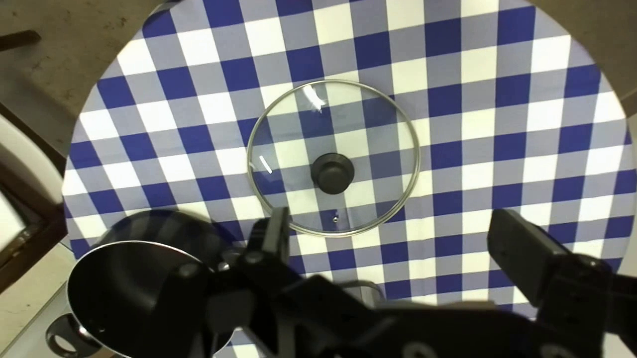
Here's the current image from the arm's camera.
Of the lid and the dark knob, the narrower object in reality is the dark knob.
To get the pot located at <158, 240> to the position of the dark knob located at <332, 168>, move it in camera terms 23.4 cm to the right, 9.6 cm up and 1.7 cm back.
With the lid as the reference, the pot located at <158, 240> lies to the left in the picture.
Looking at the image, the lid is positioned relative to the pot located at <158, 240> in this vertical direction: up.
